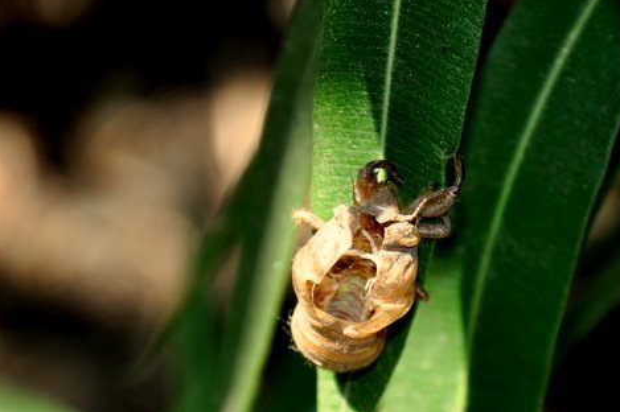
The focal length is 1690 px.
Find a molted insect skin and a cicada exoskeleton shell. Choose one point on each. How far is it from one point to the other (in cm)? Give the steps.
Molted insect skin: pixel (361, 267), depth: about 18.7 cm
Cicada exoskeleton shell: pixel (336, 293), depth: about 18.6 cm
Difference across the image: about 0.4 cm
Depth difference = 18.7 - 18.6 = 0.1 cm
Distance = sqrt(difference across the image^2 + depth difference^2) = sqrt(0.4^2 + 0.1^2) = 0.4 cm
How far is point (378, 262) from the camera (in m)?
0.185
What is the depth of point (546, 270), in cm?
20.8
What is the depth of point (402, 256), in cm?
18.6
